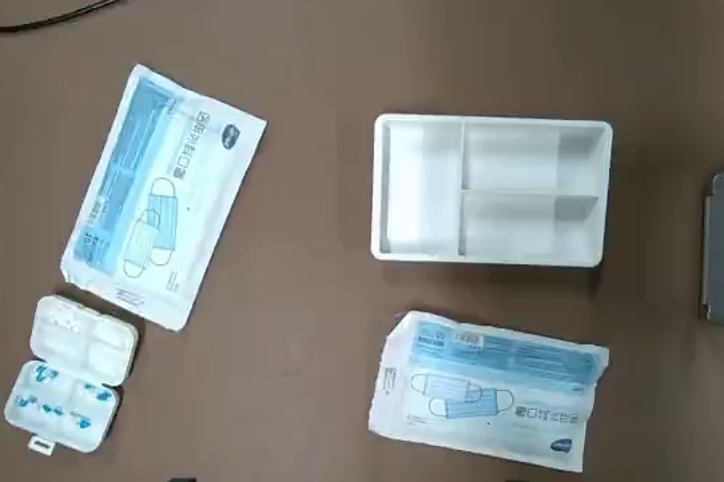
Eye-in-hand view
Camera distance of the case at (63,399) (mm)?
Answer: 576mm
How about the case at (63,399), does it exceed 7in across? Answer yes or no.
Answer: no
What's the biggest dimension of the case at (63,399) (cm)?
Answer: 17.2cm
